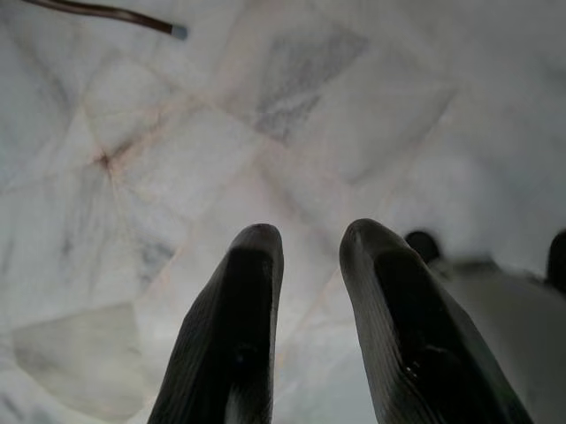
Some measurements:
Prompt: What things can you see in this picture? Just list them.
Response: Gripper fingers, stone floor, thin brown cord-like item, pale object with dark knobs

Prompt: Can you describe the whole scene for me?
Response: Two dark, ridged gripper fingers point into view over a pale stone floor with grey and rusty-brown veining. A thin brown cord-like item lies near the top left corner, and a blurry pale object with dark rounded parts sits at the lower right.

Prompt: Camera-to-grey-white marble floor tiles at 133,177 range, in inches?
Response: Around 30.7 inches.

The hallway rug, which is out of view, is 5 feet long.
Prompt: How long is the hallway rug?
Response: The hallway rug is 5 feet long.

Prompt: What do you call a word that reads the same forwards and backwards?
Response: It is called a palindrome.

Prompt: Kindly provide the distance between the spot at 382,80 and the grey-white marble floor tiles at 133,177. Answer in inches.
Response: Around 21.6 inches.

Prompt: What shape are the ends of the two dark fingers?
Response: Rounded, tapering tips

